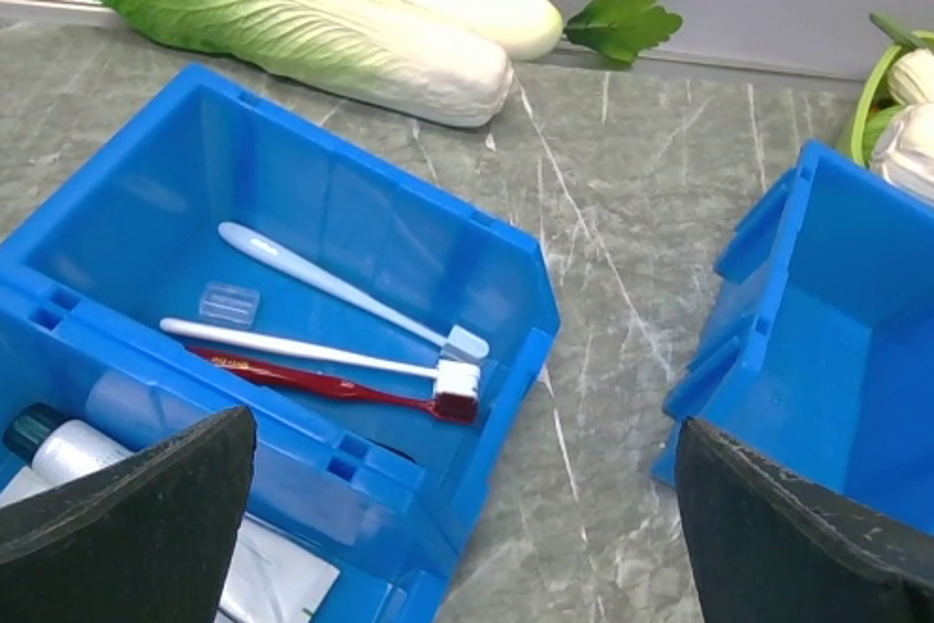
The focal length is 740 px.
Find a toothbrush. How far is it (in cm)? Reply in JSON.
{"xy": [464, 347], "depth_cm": 44.8}
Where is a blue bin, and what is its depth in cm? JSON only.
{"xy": [53, 320], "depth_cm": 30.3}
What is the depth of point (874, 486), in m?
0.467
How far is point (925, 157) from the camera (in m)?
0.488
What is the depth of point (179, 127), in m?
0.374
